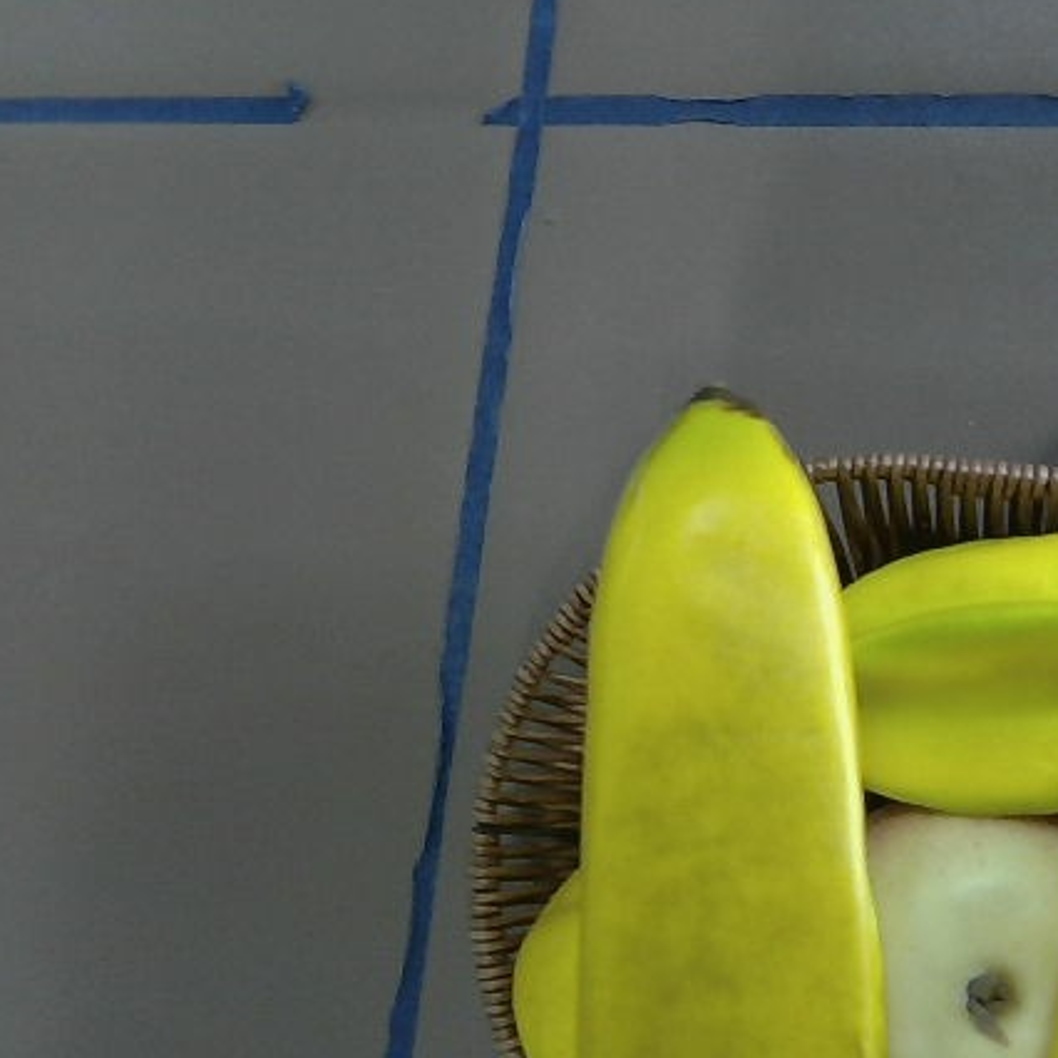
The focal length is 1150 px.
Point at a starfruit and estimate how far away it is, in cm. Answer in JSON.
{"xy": [1009, 671], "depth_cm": 26.6}
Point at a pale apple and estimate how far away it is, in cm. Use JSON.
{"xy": [972, 967], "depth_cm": 25.4}
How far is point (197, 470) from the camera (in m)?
0.418
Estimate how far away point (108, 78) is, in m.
0.444
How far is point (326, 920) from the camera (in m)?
0.390
